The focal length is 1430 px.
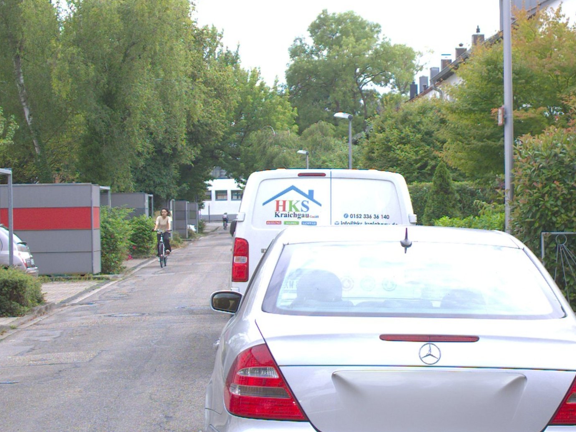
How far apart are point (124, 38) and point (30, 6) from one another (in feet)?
11.5

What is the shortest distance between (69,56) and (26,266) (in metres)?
24.1

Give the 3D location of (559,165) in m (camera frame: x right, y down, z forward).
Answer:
(2.89, -0.53, 15.15)

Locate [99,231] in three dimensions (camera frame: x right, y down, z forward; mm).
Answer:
(-4618, 386, 35049)

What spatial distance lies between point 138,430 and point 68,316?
12.5 m

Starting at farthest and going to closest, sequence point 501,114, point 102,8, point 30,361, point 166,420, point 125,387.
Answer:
point 102,8 → point 501,114 → point 30,361 → point 125,387 → point 166,420

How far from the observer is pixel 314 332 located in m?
5.68

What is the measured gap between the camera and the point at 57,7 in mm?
47657

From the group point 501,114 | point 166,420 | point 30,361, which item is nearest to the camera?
point 166,420

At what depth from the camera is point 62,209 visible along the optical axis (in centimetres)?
3503

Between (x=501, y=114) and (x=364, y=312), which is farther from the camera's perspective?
(x=501, y=114)

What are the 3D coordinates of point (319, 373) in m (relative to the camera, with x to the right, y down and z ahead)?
(0.12, 0.60, 5.45)

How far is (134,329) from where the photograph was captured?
61.5 feet

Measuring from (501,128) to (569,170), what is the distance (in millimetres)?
3975

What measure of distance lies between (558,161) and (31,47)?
3790cm

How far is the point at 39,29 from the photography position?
4775 cm

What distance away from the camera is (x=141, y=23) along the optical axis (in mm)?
48975

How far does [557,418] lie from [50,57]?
47.2 metres

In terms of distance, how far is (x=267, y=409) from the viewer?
5495mm

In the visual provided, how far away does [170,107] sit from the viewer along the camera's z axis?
5009 cm

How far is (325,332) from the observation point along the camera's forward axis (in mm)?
5676

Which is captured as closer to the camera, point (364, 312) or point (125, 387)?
point (364, 312)

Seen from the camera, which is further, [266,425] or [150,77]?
[150,77]
